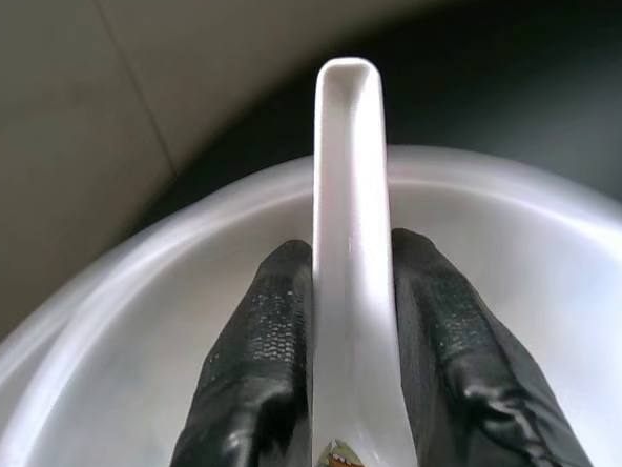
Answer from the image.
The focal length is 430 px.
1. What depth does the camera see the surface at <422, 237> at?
3.9 inches
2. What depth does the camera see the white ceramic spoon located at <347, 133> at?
4.1 inches
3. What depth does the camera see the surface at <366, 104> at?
4.1 inches
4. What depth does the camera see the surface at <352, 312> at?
3.5 inches
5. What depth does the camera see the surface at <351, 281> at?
3.6 inches
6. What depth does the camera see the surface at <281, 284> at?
3.1 inches
